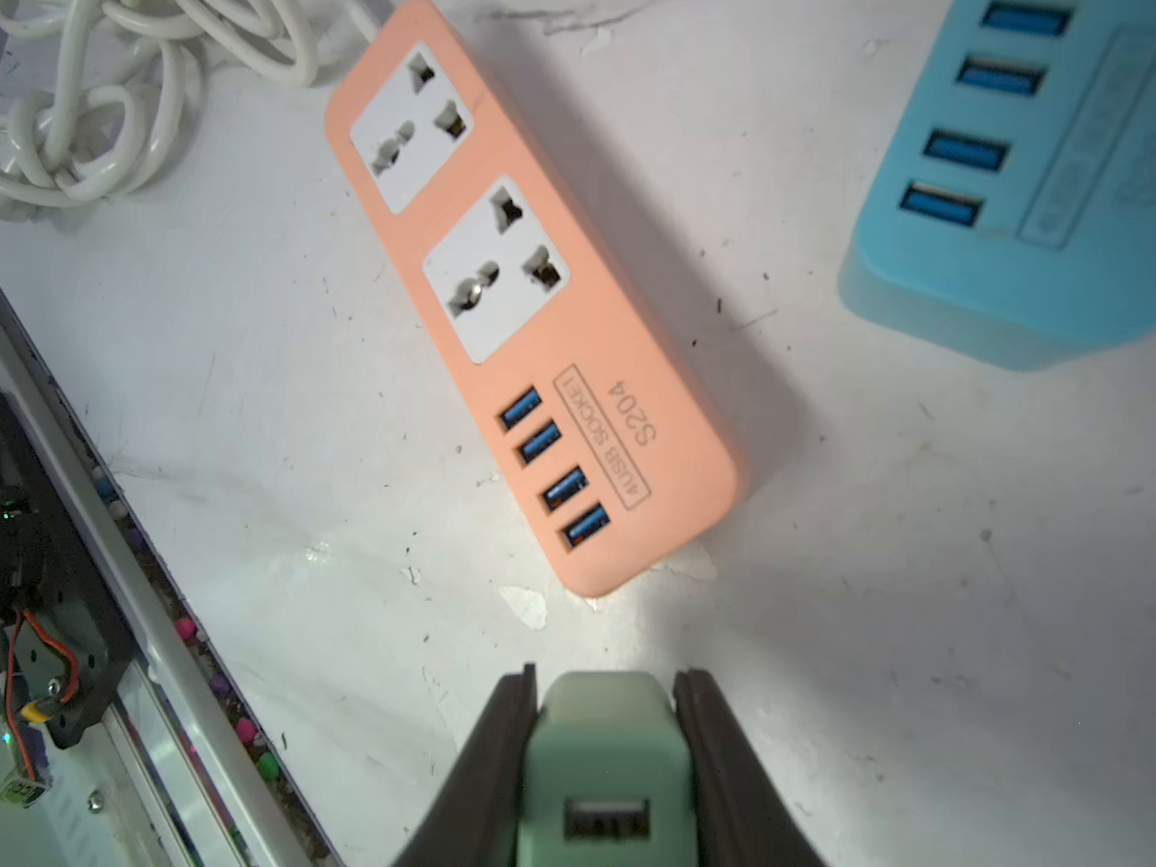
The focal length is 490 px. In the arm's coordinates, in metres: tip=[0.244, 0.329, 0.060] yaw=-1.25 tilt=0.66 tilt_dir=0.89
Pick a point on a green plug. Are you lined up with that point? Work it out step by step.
Green plug: pixel (611, 749)
Going straight down, the gripper lands at: (605, 701)
Gap right in the picture: about 0.010 m
Gap up in the picture: about 0.004 m
Picture right, in the arm's axes = (cos(yaw), sin(yaw)) = (cos(-1.25), sin(-1.25)) = (0.315, -0.949)
Picture up, in the arm's axes = (-sin(yaw), cos(yaw)) = (0.949, 0.315)
Move = gap right * picture right + gap up * picture up = 0.010 * (0.315, -0.949) + 0.004 * (0.949, 0.315) = (0.007, -0.008) m
Goal = tip + move = (0.244, 0.329) + (0.007, -0.008) = (0.251, 0.321) m
Length of the move = sqrt(0.007^2 + (-0.008)^2) = 0.011 m
Lined up (within 0.02 m)? 0.011 < 0.02, so yes
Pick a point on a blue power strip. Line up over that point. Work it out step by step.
Blue power strip: pixel (1082, 185)
Going straight down, the gripper lands at: (605, 701)
Gap right in the picture: about 0.080 m
Gap up in the picture: about 0.086 m
Picture right, in the arm's axes = (cos(yaw), sin(yaw)) = (cos(-1.25), sin(-1.25)) = (0.315, -0.949)
Picture up, in the arm's axes = (-sin(yaw), cos(yaw)) = (0.949, 0.315)
Move = gap right * picture right + gap up * picture up = 0.080 * (0.315, -0.949) + 0.086 * (0.949, 0.315) = (0.107, -0.049) m
Goal = tip + move = (0.244, 0.329) + (0.107, -0.049) = (0.351, 0.280) m
Length of the move = sqrt(0.107^2 + (-0.049)^2) = 0.118 m
Lined up to begin with (within 0.02 m)? 0.118 >= 0.02, so no
